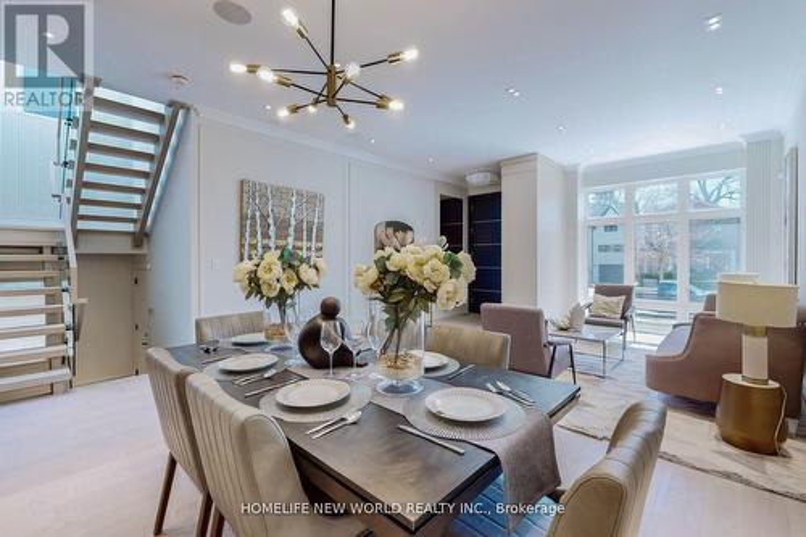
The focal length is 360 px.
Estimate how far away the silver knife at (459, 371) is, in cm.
170.7
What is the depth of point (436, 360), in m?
1.797
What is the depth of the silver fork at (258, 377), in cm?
162.9
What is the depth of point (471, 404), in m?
1.273
